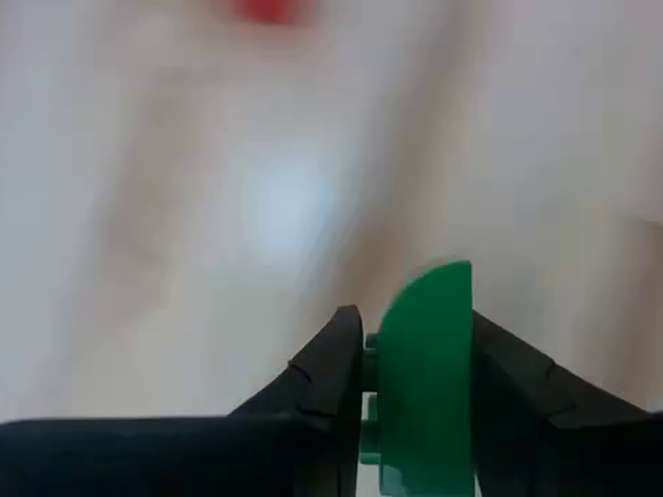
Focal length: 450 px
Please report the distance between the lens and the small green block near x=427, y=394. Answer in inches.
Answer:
3.2 inches
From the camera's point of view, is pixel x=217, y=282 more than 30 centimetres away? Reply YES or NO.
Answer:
NO
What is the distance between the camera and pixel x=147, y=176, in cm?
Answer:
19.1 centimetres
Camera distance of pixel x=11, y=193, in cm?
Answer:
19.3 centimetres
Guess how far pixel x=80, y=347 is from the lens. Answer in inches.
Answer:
7.7 inches
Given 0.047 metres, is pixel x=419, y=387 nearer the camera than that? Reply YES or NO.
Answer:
NO
